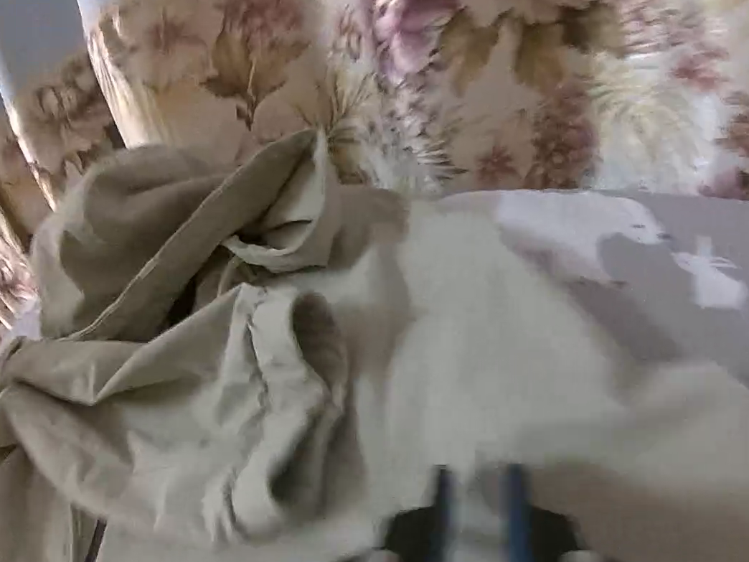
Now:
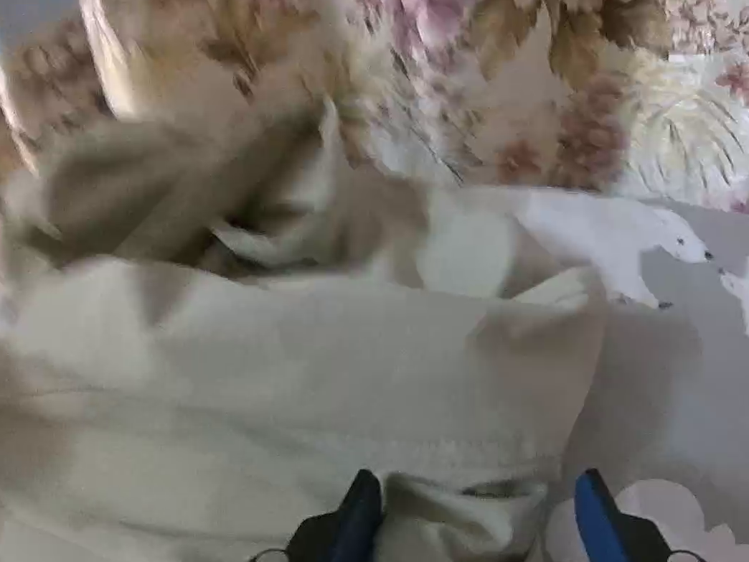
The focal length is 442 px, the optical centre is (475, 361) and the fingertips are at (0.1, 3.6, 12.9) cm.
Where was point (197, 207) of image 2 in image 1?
[214, 226]
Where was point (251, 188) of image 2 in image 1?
[260, 207]
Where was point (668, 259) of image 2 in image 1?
[626, 243]
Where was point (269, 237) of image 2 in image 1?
[276, 249]
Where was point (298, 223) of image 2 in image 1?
[300, 235]
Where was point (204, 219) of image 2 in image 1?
[220, 237]
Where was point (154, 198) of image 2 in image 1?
[179, 218]
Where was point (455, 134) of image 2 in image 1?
[436, 147]
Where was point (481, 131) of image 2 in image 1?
[458, 142]
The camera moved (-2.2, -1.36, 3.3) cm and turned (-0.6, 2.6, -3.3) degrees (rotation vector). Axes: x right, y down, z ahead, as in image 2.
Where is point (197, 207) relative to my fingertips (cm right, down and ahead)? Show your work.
Same point in image 1: (214, 226)
Lens distortion: too large to triangulate
Depth by eye ≈ 17.2 cm
Right of the camera ≈ -13.4 cm
Down from the camera ≈ -7.4 cm
From the fingertips = (right, down, depth) - fingertips = (-13.4, -7.4, 17.2) - (0.1, 3.6, 12.9) = (-13.5, -11.0, 4.3) cm
Is that point where the fingertips would close? no
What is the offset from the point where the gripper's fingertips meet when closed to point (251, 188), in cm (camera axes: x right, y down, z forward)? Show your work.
Same point in image 1: (260, 207)
Lens distortion: too large to triangulate
Depth by eye ≈ 18.5 cm
Right of the camera ≈ -11.0 cm
Down from the camera ≈ -8.5 cm
From the fingertips = (right, down, depth) - fingertips = (-11.0, -8.5, 18.5) - (0.1, 3.6, 12.9) = (-11.1, -12.1, 5.6) cm
Is that point where the fingertips would close? no
